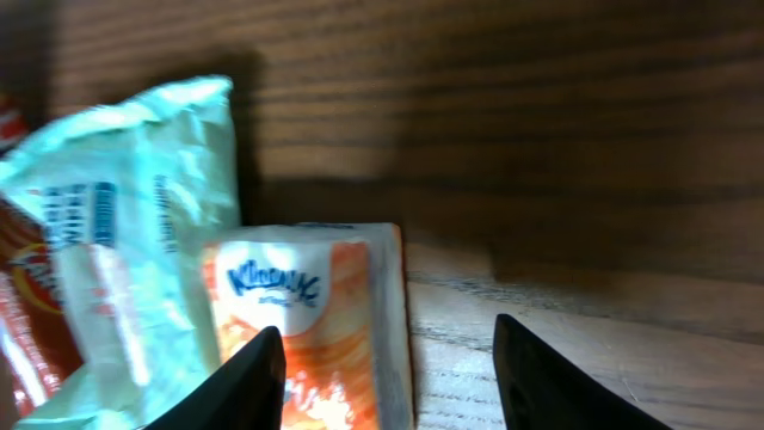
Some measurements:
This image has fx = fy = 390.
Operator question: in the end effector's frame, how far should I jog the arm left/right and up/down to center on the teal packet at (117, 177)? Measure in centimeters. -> You'd move 7 centimeters left and 4 centimeters up.
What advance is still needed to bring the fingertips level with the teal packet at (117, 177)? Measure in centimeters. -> About 3 centimeters along the axis.
